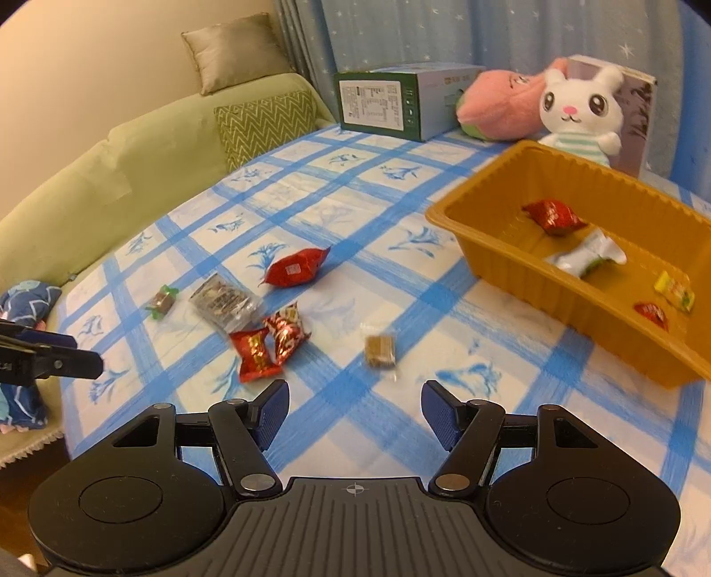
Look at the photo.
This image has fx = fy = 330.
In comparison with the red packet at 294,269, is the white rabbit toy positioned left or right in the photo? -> right
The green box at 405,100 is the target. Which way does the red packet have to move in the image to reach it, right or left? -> right
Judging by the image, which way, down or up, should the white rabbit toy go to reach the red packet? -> down
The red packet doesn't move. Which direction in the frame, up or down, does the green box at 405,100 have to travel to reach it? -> down
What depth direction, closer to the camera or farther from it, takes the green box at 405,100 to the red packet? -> closer
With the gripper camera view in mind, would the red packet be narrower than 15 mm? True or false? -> false
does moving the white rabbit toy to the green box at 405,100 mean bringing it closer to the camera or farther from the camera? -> farther
